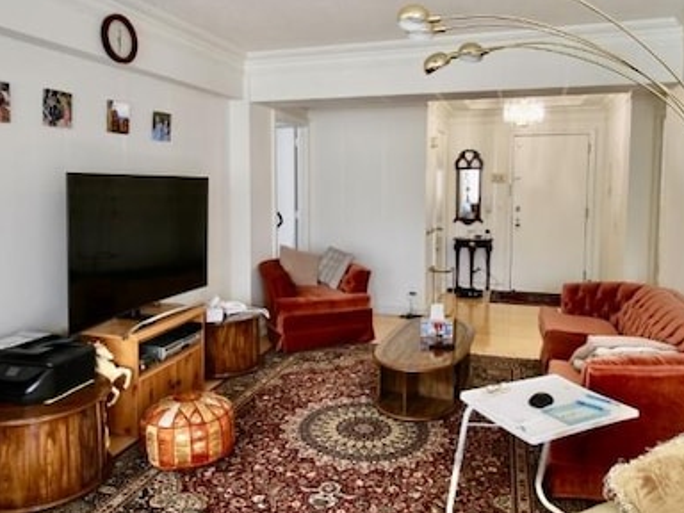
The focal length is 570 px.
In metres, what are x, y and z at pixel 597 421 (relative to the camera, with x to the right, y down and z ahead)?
(0.93, 0.60, 2.13)

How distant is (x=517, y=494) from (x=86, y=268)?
2.40 m

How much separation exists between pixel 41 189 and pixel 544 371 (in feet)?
11.3

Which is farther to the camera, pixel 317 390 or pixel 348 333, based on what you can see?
pixel 348 333

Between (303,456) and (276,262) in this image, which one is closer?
(303,456)

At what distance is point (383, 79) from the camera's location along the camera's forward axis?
177 inches

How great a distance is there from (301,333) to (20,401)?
2.60 metres

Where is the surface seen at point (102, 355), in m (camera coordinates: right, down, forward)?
(-1.26, 0.51, 3.03)

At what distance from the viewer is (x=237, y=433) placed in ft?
10.8

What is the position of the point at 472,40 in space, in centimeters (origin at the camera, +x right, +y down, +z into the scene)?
(95, -157, 410)

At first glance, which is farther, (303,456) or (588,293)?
(588,293)

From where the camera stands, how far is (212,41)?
4265 mm

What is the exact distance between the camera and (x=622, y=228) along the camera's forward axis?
5.49 meters

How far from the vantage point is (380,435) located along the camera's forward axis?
3290mm

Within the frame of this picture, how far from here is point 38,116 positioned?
3.04 m

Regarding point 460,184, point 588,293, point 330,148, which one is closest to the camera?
point 588,293

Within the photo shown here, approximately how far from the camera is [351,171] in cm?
627

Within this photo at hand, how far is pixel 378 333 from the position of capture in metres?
5.55

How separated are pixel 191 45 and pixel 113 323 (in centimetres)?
205

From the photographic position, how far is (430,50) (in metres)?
4.29

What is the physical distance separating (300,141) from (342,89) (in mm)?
1707

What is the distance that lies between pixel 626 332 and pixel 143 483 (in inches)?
124

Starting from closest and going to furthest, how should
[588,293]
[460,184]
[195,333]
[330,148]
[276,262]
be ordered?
[195,333] → [588,293] → [276,262] → [330,148] → [460,184]
